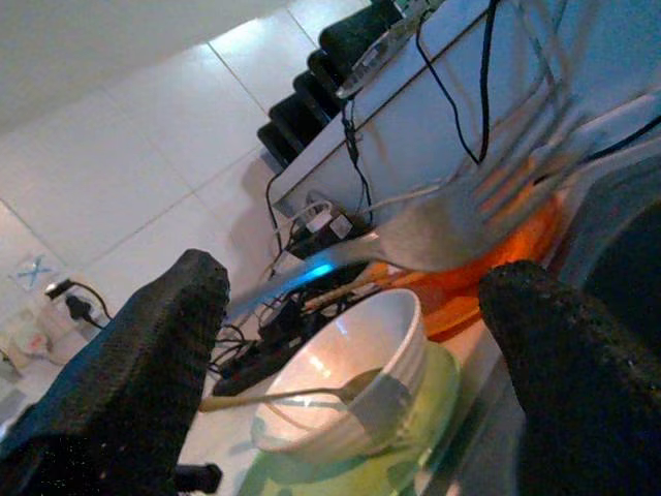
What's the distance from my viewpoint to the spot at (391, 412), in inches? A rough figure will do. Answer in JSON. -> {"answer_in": 11}
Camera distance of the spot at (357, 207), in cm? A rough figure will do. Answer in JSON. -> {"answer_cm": 76}
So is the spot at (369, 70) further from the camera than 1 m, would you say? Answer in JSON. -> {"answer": false}
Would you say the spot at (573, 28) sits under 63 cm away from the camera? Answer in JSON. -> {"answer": true}
